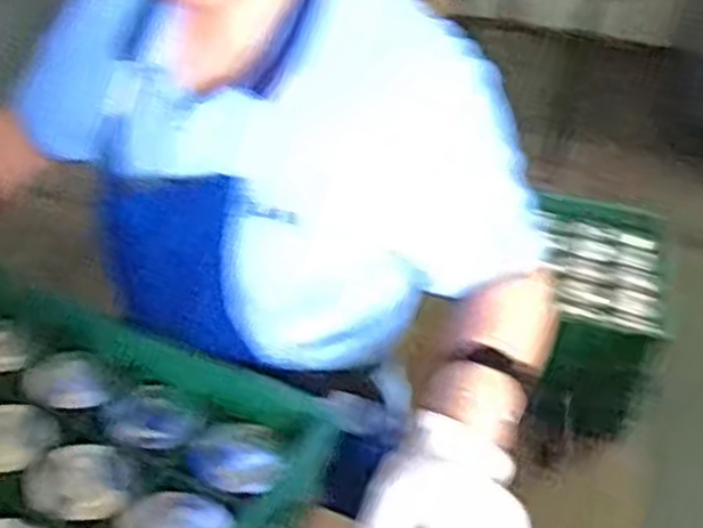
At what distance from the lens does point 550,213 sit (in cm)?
239.6

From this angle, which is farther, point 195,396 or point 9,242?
point 9,242

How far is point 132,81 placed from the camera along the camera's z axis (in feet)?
2.67

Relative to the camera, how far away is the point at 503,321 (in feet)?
2.62

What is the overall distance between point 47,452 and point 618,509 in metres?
1.39

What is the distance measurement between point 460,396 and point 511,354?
0.195 ft

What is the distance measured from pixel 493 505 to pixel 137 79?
47.3 centimetres

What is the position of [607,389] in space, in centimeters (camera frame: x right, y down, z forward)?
(53.7, 26.7, 198.8)

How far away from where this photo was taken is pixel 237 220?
0.76m

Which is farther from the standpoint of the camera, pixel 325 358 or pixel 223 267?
pixel 325 358

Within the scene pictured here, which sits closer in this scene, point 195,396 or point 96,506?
point 96,506

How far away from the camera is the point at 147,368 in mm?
858

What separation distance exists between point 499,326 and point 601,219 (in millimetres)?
1620

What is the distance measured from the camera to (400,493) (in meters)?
0.67

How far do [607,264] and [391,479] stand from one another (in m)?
1.54

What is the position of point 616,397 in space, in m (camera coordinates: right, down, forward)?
(0.555, 0.283, 1.983)

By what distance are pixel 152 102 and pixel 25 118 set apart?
21.5 cm

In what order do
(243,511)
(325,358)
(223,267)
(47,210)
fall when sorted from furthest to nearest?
(47,210), (325,358), (223,267), (243,511)

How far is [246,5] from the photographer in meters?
0.75

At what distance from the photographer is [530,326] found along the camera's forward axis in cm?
79.0

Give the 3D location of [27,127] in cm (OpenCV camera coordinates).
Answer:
(-34.0, -14.4, 93.4)

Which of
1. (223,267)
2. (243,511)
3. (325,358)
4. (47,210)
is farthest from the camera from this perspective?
(47,210)

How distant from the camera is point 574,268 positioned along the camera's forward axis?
207.6 cm
